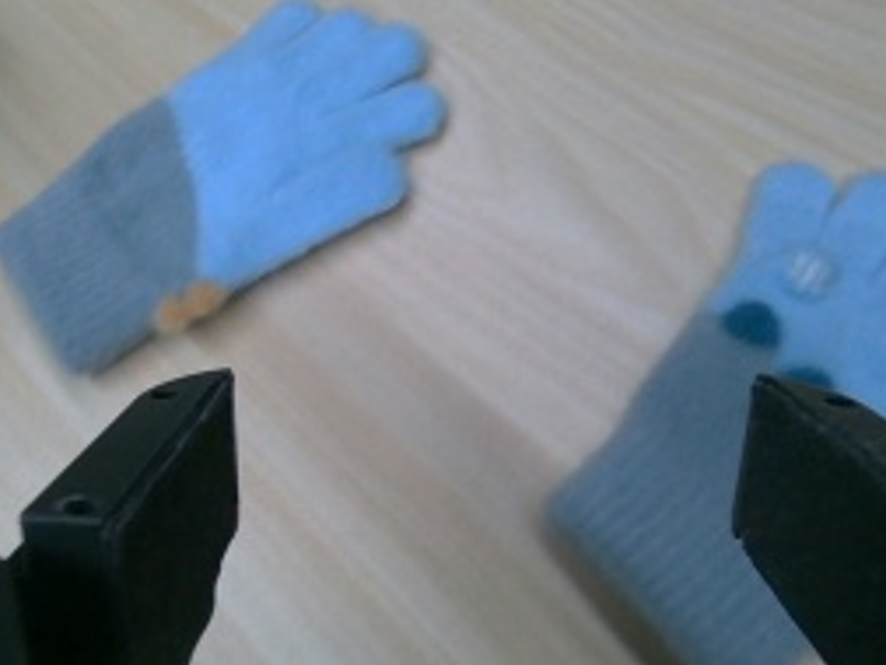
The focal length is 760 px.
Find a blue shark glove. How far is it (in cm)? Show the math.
Position in the image: (246, 169)
Edges: (21, 297), (424, 51)
Size in the image = sqrt((424 - 21)^2 + (297 - 51)^2) = 472 px
Actual size: about 13.4 cm
Depth = focal length * actual size / size in the image = 760 * 13.4 / 472 = 21.6 cm
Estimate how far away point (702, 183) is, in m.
0.20
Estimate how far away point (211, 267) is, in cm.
20.2
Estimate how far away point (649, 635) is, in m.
0.17
